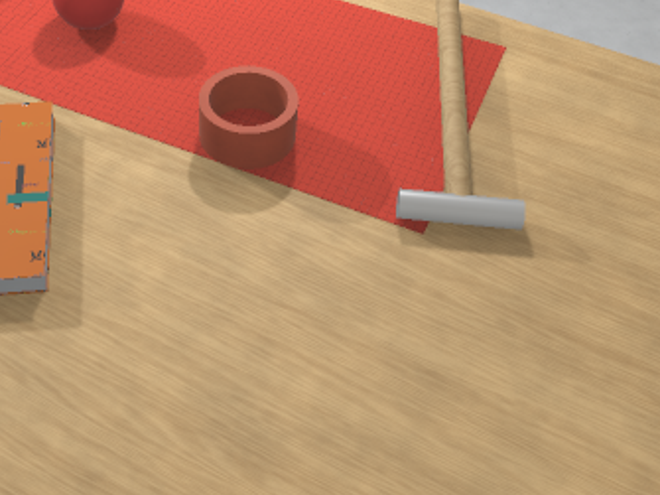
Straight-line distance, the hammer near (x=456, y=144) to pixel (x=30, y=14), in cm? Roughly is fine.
Approx. 50 centimetres.
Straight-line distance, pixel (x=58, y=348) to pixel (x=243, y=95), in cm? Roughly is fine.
Approx. 33 centimetres.
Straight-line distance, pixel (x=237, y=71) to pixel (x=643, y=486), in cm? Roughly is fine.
Approx. 50 centimetres.
